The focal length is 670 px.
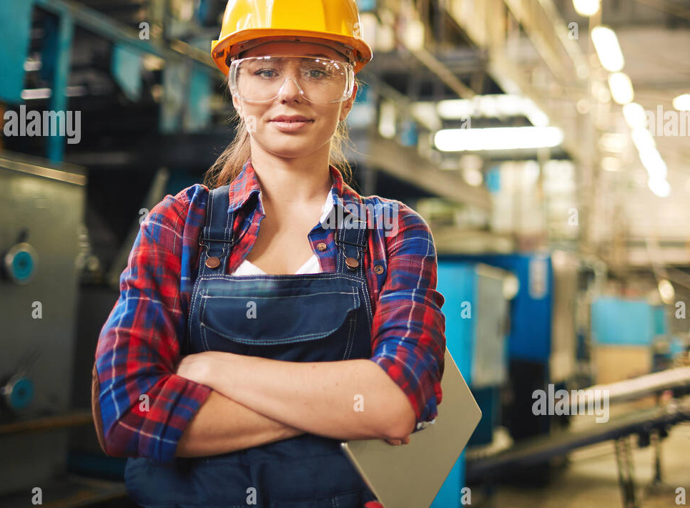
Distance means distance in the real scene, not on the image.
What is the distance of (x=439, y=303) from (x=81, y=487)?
119 inches

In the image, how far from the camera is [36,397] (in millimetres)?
3576

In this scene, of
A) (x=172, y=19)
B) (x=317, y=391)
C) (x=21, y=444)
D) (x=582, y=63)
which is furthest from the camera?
(x=582, y=63)

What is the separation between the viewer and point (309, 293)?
1318 millimetres

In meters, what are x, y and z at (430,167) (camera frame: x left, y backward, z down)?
(-0.69, -5.42, -0.71)

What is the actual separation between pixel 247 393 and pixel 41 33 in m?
4.18

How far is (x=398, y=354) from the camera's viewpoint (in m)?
1.25

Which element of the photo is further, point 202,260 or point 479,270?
point 479,270

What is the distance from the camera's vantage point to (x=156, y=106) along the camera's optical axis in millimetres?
5063

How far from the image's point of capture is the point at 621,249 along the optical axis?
15.4 metres

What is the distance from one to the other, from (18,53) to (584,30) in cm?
1389

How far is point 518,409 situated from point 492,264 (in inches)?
56.1

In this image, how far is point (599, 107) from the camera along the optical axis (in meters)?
12.0

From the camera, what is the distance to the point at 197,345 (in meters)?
1.32

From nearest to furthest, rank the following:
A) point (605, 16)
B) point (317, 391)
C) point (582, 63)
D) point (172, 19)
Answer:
1. point (317, 391)
2. point (172, 19)
3. point (582, 63)
4. point (605, 16)

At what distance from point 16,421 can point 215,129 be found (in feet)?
7.74

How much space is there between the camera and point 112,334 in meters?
1.24

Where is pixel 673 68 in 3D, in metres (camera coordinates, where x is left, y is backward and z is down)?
(-7.52, -15.08, -4.25)

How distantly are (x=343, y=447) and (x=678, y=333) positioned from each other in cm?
1571

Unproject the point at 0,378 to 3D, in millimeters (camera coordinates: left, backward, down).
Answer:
(1723, -3374, 624)

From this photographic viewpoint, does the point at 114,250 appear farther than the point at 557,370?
No

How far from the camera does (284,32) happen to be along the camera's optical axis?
133 cm
